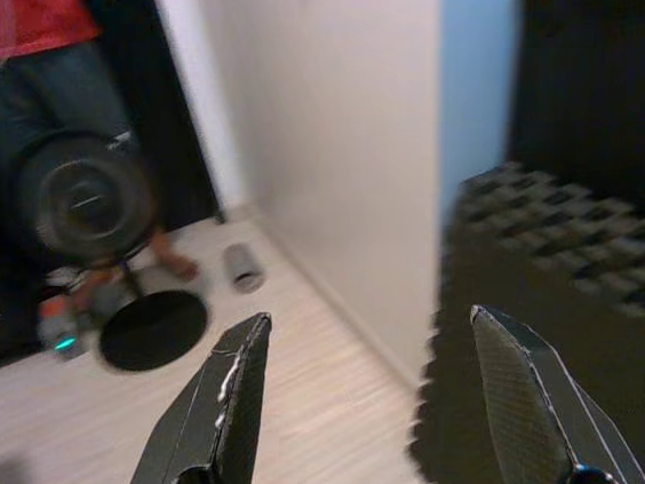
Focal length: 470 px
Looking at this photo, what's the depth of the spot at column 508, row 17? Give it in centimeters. 55.2cm.
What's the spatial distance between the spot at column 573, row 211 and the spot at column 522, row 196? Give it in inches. 2.5in.
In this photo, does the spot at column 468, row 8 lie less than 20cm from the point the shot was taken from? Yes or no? No.
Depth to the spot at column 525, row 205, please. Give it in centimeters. 55.1cm.
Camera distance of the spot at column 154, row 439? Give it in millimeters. 73mm.
